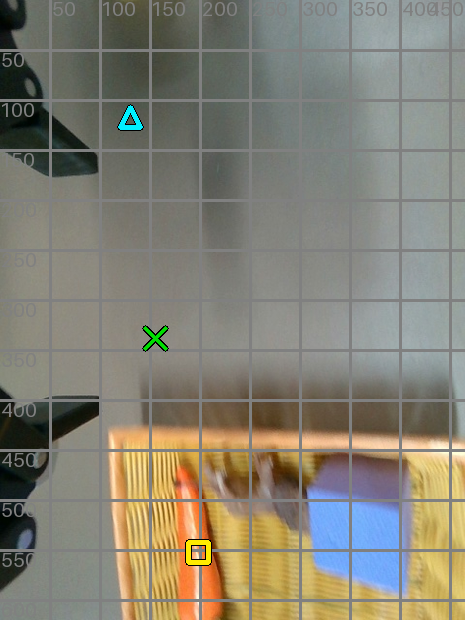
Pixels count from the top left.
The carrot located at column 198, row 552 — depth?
Somewhere near 13.7 inches.

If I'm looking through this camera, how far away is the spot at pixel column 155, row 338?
Looks like 14.8 inches.

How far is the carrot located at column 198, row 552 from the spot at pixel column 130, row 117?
Around 16.7 inches.

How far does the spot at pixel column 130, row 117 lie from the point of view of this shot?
14.5 inches, roughly.

